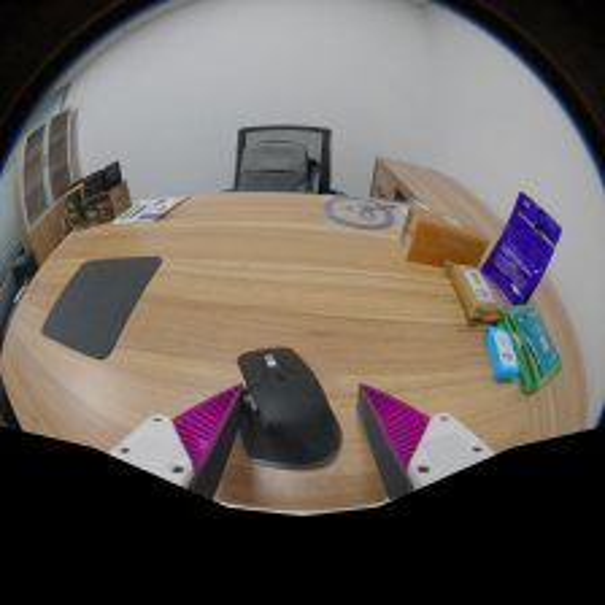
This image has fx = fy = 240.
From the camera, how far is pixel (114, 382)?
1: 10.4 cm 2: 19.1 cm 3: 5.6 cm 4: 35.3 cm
2
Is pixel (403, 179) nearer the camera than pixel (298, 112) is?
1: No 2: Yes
2
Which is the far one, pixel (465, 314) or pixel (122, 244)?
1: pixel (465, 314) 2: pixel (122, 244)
2
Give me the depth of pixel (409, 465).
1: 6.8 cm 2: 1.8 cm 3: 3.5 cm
1
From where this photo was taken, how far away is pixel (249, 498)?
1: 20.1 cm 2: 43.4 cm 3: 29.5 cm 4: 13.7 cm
4
